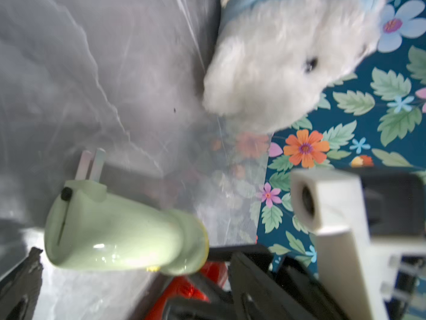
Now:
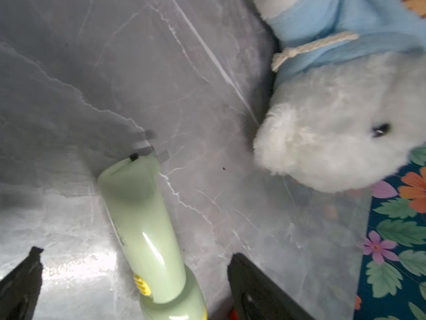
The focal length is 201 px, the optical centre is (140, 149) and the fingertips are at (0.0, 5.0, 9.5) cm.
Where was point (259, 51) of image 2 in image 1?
out of view
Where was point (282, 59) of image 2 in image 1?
out of view
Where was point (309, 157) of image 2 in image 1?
[253, 94]
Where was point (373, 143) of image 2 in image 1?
[305, 76]
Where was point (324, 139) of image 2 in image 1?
[268, 74]
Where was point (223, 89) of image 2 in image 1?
[175, 14]
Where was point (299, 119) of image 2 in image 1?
[247, 53]
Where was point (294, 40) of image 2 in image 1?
out of view
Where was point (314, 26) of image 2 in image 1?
out of view
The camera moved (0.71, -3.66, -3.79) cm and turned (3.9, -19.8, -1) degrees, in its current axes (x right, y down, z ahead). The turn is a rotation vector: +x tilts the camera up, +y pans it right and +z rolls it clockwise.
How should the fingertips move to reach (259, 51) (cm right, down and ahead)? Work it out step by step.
Match in image 1: out of view, so can't triangulate
Estimated depth ≈ 20.4 cm
Right of the camera ≈ 12.2 cm
Down from the camera ≈ -9.4 cm
From the fingertips = (right, down, depth) - fingertips = (12.2, -9.4, 20.4) - (0.0, 5.0, 9.5) = (12.2, -14.4, 10.9) cm
Between the fingers? no
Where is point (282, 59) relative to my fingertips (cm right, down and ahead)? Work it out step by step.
Match in image 1: out of view, so can't triangulate
Estimated depth ≈ 18.3 cm
Right of the camera ≈ 13.0 cm
Down from the camera ≈ -7.7 cm
From the fingertips = (right, down, depth) - fingertips = (13.0, -7.7, 18.3) - (0.0, 5.0, 9.5) = (13.0, -12.7, 8.8) cm
Between the fingers? no
